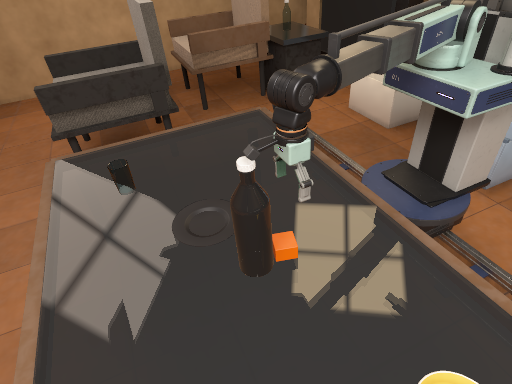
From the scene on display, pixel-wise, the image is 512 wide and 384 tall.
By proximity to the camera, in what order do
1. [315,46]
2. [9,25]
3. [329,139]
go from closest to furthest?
[329,139]
[315,46]
[9,25]

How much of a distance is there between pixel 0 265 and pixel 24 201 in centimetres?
52.3

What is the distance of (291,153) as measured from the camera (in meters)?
0.65

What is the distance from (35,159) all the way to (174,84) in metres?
1.58

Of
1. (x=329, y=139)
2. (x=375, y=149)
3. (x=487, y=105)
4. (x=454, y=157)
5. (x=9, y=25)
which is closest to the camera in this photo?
(x=487, y=105)

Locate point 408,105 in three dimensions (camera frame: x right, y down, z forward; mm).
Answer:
(1069, -606, 2277)

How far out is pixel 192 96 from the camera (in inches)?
122.46

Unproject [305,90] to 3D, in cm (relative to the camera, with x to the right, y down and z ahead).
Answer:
(8.9, -18.2, 58.4)

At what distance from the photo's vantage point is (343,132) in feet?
7.66

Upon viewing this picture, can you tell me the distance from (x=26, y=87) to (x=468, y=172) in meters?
3.92

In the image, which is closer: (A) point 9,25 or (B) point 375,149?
(B) point 375,149

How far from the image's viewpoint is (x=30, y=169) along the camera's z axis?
2.23 metres

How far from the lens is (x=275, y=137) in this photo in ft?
2.18

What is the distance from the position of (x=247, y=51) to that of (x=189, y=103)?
0.71 m

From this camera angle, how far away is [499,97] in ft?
3.12

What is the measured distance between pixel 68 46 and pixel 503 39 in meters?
3.65

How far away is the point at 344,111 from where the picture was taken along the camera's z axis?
2608 mm

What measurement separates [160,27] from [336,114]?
226.4 centimetres

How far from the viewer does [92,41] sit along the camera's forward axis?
334.9 cm

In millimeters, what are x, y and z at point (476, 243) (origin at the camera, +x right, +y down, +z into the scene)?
(978, 228, 1441)

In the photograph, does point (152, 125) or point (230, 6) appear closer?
point (152, 125)

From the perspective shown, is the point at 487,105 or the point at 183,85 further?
the point at 183,85

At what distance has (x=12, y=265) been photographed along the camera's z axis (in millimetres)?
1536
